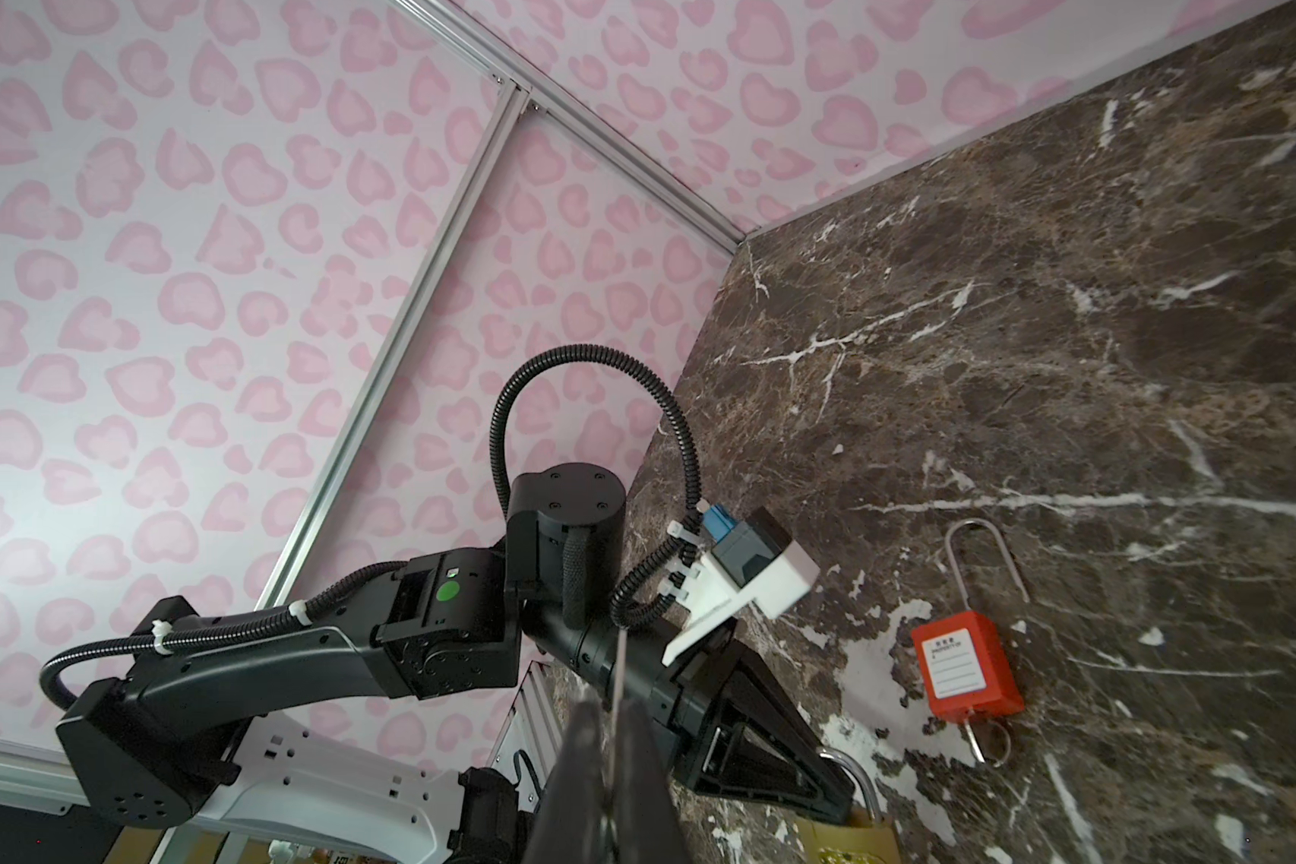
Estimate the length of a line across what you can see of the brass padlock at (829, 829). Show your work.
Real size ≈ 4.3 cm
Endpoints: (800, 837), (883, 815)
Size in the image = √((883 − 800)² + (837 − 815)²) = 86 px
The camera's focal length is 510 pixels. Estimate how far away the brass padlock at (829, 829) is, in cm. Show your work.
Depth = focal length × real size ÷ size in the image = 510 × 4.3 ÷ 86 = 25.5 cm
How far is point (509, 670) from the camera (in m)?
0.31
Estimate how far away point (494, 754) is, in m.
0.82
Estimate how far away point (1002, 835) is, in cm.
24.9
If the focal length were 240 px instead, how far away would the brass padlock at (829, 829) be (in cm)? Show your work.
Depth = focal length × real size ÷ size in the image = 240 × 4.3 ÷ 86 = 12.0 cm
